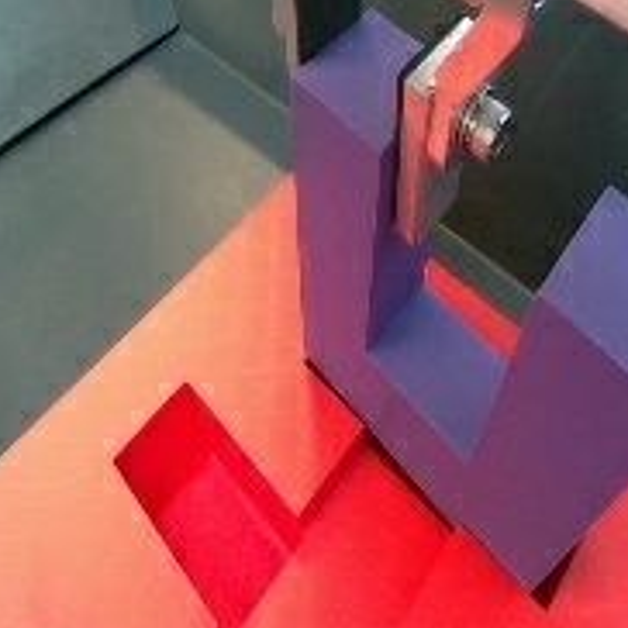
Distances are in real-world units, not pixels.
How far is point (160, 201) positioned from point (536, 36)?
22.6 cm

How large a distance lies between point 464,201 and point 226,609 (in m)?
0.192

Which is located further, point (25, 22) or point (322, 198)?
point (25, 22)

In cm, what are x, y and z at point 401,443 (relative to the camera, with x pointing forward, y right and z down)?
(18.8, 3.1, 3.4)

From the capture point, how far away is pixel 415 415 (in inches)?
6.80

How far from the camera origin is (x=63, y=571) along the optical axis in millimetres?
183

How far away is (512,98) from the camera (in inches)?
10.02

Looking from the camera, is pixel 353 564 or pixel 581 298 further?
pixel 353 564

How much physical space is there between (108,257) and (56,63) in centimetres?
14.6

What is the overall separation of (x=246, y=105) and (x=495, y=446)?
0.935 feet

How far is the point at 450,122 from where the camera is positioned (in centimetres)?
10.9

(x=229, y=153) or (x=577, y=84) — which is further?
(x=229, y=153)

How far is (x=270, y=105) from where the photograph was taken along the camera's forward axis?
37.3cm

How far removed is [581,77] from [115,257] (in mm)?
257

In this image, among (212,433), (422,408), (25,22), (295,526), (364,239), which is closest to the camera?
(364,239)

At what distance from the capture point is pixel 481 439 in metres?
0.148

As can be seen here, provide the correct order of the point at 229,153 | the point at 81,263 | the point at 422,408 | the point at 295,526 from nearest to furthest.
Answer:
the point at 422,408 < the point at 295,526 < the point at 81,263 < the point at 229,153

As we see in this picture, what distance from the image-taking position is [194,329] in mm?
223

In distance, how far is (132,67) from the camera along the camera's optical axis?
409 millimetres

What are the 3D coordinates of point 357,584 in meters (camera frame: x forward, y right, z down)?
(0.180, 0.014, 0.067)

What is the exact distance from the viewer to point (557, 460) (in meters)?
0.126

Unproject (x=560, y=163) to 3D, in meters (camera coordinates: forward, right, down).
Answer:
(0.248, 0.118, -0.054)
